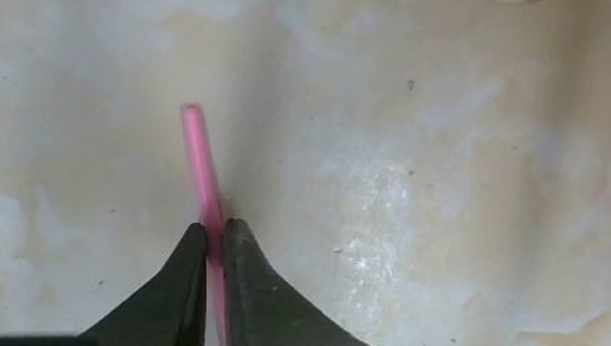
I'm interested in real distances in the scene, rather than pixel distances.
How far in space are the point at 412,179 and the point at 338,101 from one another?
1.13 inches

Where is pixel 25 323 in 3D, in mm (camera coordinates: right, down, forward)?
(-71, 38, 144)

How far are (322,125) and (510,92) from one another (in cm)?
5.0

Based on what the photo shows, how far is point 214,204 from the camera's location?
0.488 feet

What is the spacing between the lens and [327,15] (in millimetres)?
146

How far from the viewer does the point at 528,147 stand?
0.167 meters

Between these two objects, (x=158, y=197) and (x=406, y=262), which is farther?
(x=406, y=262)

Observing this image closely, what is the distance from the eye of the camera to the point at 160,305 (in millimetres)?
89

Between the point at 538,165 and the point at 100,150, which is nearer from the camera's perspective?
the point at 100,150

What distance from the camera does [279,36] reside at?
0.144m

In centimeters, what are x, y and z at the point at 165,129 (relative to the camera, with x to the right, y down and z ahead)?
(-3.4, -1.1, 14.2)

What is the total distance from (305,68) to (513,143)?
5.9cm

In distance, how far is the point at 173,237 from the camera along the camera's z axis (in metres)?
0.149

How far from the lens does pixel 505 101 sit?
6.39 inches

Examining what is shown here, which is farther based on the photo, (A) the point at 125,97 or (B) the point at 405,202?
(B) the point at 405,202

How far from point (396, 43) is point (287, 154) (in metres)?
0.038

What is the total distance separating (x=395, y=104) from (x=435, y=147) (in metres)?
0.016

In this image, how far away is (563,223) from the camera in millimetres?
174

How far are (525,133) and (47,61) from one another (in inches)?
4.82

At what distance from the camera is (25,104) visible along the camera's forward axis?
13.3 centimetres

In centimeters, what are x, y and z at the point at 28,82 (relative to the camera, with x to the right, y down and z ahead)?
(-6.5, -2.1, 13.2)
